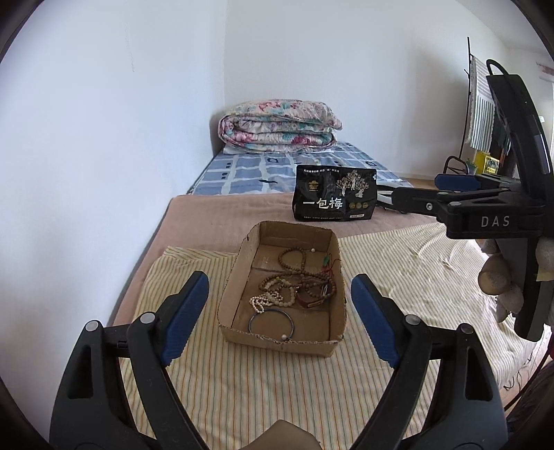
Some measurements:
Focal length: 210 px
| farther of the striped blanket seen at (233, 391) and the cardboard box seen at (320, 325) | cardboard box |
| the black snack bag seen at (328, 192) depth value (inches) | 22 |
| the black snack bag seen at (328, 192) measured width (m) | 0.15 |
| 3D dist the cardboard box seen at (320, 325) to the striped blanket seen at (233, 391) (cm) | 17 |
